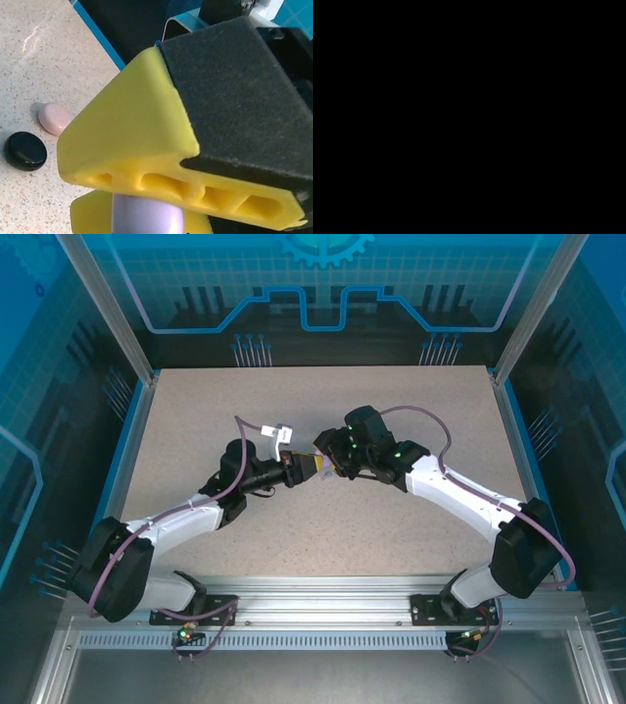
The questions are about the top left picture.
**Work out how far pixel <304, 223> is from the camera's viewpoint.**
75 mm

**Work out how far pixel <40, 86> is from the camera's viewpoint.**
444 mm

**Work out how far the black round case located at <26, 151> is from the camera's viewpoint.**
325 mm

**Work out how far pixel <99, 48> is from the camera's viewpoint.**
694 mm

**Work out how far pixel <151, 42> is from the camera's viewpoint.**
746 mm

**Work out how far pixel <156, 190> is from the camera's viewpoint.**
74 mm

